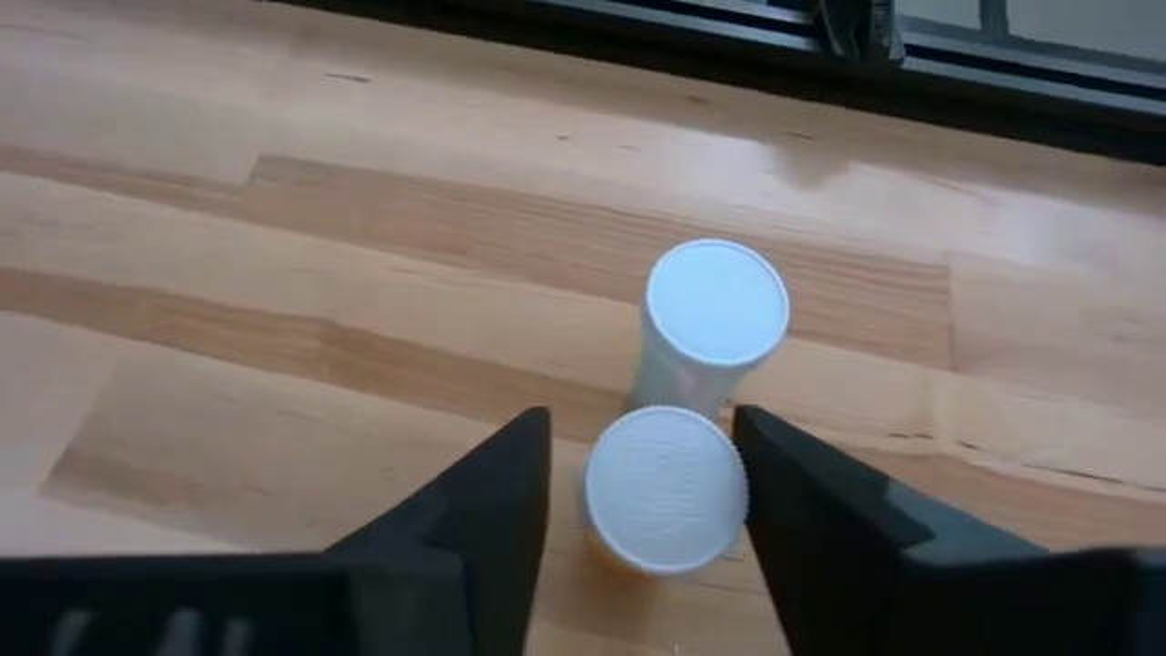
**depth of the white cap @ (665, 491)
A: 5 cm B: 3 cm C: 9 cm**
C

**1 cm of clearance, enough for the white cap @ (665, 491)?
A: Yes B: No**
B

